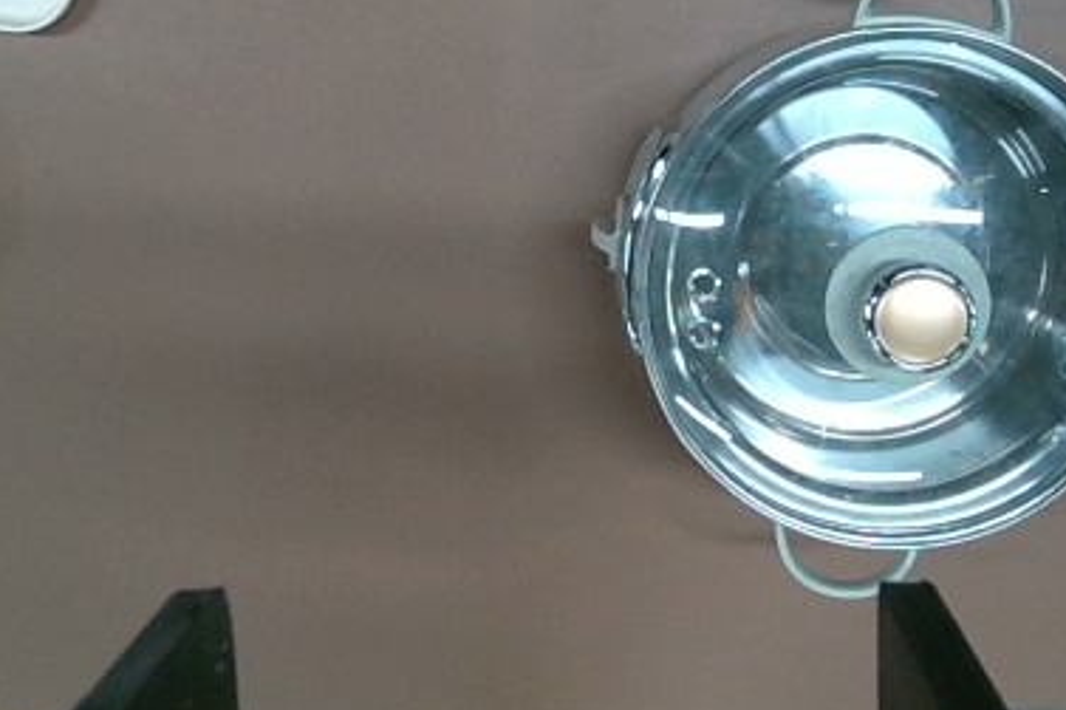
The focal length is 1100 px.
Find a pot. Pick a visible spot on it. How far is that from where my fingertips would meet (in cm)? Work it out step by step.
Where the fingertips would meet: pixel (556, 603), depth ≈ 16.4 cm
Pot: pixel (889, 250), depth ≈ 45.6 cm
Ahead = object depth − fingertip depth = 45.6 − 16.4 = 29.2 cm
Right of the fingertips ≈ 11.9 cm
Down from the fingertips ≈ -4.1 cm
Straight-line distance = √(ahead² + right² + down²) = √(29.2² + 11.9² + (-4.1)²) = 31.8 cm
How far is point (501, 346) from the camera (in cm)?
64.4
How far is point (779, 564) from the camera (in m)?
0.649
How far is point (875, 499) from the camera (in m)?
0.528
